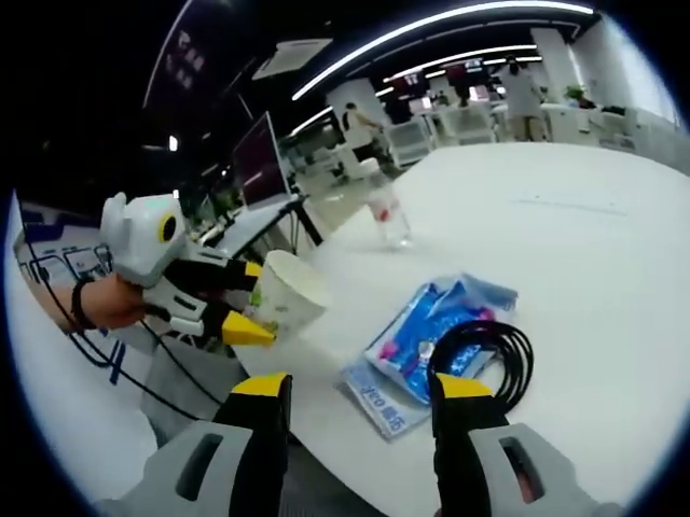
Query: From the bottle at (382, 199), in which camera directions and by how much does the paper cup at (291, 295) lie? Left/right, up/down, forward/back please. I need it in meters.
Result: Left: 0.099 m, down: 0.143 m, back: 0.206 m.
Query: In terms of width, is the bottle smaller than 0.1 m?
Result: Yep.
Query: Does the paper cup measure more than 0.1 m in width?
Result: Nope.
